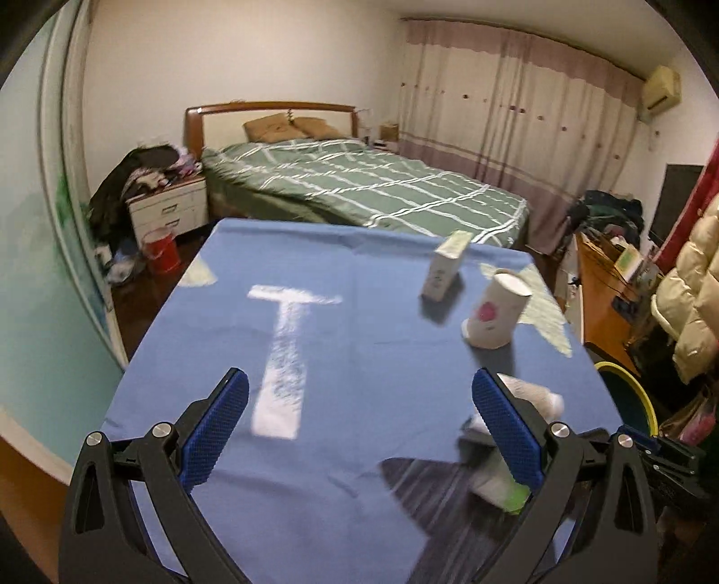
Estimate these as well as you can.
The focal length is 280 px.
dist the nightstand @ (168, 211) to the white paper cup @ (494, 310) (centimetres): 196.8
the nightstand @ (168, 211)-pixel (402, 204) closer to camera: pixel (402, 204)
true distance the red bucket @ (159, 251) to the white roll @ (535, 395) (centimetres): 188.8
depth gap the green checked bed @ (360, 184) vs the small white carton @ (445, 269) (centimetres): 107.6
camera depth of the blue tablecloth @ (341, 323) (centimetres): 32.0
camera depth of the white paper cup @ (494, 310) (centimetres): 28.7
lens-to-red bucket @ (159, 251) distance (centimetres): 140.5
